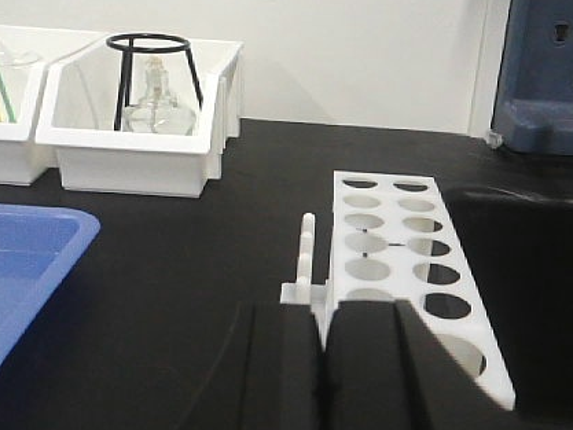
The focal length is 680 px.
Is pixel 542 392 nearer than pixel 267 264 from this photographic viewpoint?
No

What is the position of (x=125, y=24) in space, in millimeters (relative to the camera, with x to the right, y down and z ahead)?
(-201, -239, 851)

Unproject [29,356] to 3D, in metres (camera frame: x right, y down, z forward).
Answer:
(-0.153, 0.084, 0.424)

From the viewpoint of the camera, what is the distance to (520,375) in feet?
2.45

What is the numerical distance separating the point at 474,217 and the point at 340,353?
2.002ft

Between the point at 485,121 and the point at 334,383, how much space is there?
800mm

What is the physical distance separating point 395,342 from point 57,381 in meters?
0.34

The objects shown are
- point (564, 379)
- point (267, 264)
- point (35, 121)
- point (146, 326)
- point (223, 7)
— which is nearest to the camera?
point (146, 326)

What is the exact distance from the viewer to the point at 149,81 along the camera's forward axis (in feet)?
2.24

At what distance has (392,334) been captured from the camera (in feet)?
0.35

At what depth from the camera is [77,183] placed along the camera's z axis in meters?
0.65

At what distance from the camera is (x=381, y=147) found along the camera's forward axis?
80.3 centimetres

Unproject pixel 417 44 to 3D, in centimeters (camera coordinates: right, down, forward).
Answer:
(16.2, -21.2, 82.8)

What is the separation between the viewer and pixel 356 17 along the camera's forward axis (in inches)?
32.33

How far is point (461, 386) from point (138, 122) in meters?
0.62

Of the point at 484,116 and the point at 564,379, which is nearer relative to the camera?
the point at 564,379

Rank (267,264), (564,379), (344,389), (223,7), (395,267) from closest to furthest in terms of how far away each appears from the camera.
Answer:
(344,389) → (395,267) → (267,264) → (564,379) → (223,7)

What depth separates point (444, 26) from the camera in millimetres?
816

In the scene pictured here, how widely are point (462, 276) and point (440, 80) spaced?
55.8 centimetres

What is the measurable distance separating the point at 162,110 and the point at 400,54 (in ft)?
1.04

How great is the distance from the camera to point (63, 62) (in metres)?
0.64

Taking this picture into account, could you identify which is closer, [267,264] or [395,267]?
[395,267]

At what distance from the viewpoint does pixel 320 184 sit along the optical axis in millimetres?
688
